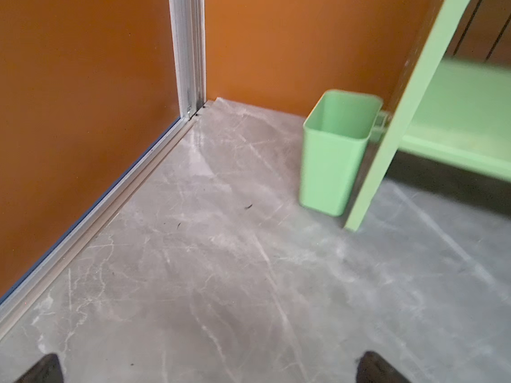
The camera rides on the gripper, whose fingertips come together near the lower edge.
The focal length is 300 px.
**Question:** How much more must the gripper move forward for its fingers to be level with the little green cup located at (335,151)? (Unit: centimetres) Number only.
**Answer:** 21.4

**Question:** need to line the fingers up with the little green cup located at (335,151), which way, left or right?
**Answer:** right

